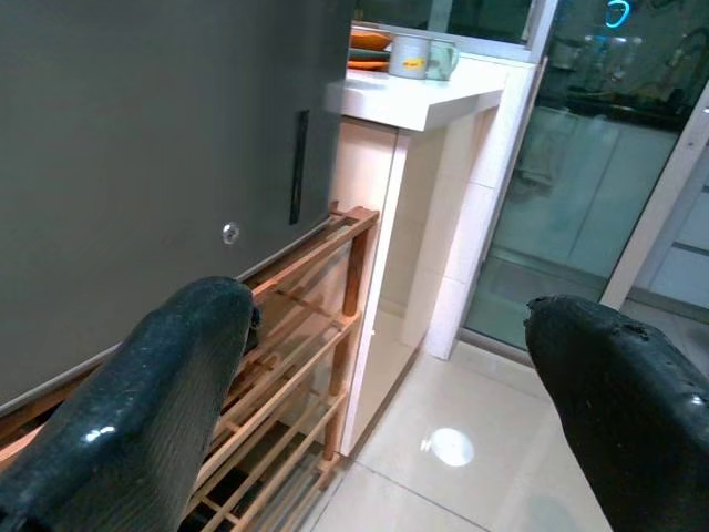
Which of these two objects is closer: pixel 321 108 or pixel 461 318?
pixel 321 108

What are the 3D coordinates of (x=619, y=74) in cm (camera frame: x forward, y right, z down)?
(102.2, 60.3, -42.5)

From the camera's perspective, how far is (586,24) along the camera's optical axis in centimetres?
99.6

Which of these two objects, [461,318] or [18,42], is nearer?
[18,42]

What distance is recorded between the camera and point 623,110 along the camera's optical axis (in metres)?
1.049

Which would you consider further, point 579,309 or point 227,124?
point 227,124

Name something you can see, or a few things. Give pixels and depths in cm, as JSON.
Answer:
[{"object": "mug", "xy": [414, 54], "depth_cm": 90.2}]

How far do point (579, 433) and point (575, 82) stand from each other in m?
1.176

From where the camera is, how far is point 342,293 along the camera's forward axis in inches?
28.87

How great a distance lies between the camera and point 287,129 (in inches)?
16.38

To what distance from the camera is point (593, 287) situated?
4.044 ft

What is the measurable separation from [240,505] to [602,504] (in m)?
0.704

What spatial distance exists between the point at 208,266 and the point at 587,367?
0.335 metres

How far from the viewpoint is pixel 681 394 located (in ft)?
0.202

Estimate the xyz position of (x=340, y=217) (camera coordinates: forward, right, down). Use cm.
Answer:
(61.8, -2.0, -5.9)

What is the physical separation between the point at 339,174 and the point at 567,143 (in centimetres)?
73.8

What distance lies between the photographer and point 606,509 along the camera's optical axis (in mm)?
76

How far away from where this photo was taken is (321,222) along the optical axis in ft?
1.816
